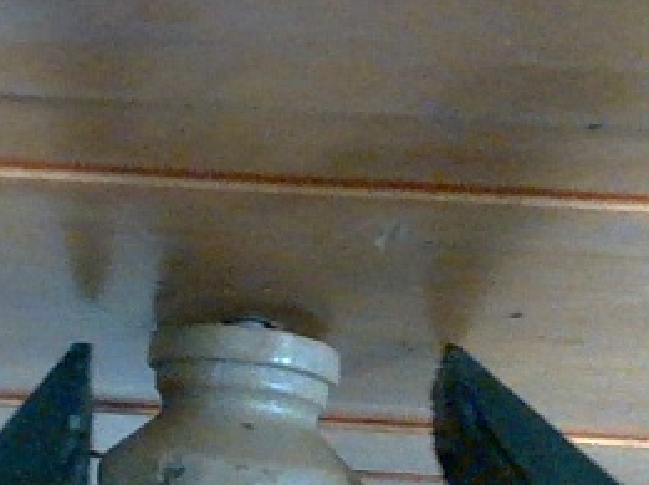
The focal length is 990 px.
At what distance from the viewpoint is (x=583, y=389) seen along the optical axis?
0.115m

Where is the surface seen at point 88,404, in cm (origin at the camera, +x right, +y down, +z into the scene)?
(-2.0, 1.3, 8.2)

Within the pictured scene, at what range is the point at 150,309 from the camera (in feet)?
0.317

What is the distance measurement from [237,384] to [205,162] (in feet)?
0.097

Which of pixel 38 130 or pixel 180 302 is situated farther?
pixel 180 302

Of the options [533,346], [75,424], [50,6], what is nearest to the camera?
[50,6]

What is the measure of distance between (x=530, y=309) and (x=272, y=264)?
2.5 cm

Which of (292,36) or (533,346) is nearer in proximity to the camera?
(292,36)

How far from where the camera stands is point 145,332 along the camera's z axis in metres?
0.102

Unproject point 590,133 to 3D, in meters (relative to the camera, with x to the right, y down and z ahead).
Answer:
(0.017, -0.007, 0.067)

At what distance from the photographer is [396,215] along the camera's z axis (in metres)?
0.078

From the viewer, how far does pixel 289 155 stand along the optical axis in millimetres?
69

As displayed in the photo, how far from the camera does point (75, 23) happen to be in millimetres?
58

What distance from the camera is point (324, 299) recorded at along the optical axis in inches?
3.71

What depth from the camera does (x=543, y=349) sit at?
0.104m

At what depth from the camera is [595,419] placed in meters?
0.126

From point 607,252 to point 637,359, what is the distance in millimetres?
26

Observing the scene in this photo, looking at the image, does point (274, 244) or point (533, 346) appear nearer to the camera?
point (274, 244)

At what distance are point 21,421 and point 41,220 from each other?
1.6cm

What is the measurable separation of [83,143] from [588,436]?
0.088 metres

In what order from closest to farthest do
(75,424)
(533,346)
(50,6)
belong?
(50,6) < (75,424) < (533,346)

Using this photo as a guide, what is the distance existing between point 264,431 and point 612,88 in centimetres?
4.6

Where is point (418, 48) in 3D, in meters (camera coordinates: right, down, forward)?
(0.006, -0.012, 0.061)
